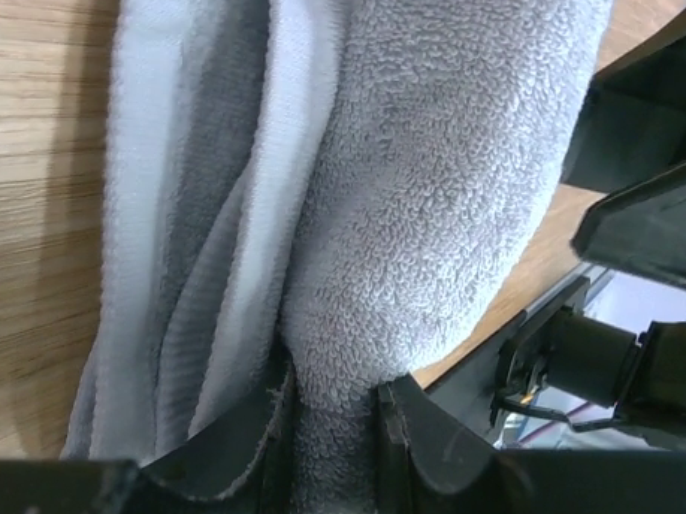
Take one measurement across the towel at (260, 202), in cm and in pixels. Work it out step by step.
Actual size ≈ 8.7 cm
Edges: (107, 184), (531, 236)
Apparent size = √((531 - 107)² + (236 - 184)²) = 427 px
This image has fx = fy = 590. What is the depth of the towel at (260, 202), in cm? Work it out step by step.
Distance = focal length × actual size / apparent size = 590 × 8.7 / 427 = 12.0 cm
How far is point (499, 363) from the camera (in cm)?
40.0
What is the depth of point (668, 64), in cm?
19.2
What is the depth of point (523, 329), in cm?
41.4
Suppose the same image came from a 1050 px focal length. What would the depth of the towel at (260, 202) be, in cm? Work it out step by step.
Distance = focal length × actual size / apparent size = 1050 × 8.7 / 427 = 21.4 cm
